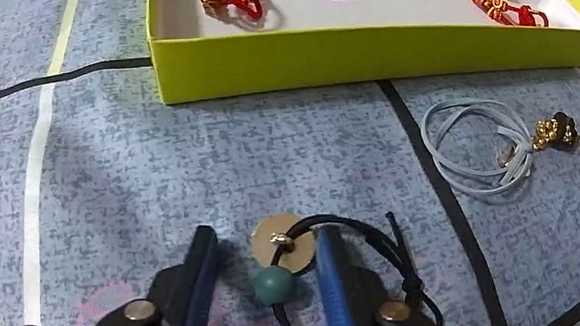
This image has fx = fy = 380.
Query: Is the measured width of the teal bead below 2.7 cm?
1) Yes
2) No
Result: 1
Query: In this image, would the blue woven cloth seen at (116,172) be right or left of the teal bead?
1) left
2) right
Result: 1
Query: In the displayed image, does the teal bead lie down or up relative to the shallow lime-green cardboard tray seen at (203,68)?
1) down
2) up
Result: 1
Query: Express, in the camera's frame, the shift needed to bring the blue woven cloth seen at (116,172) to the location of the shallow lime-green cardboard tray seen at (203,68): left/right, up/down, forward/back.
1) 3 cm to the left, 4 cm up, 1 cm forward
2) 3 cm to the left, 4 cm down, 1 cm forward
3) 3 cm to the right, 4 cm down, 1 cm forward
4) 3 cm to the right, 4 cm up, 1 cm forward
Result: 4
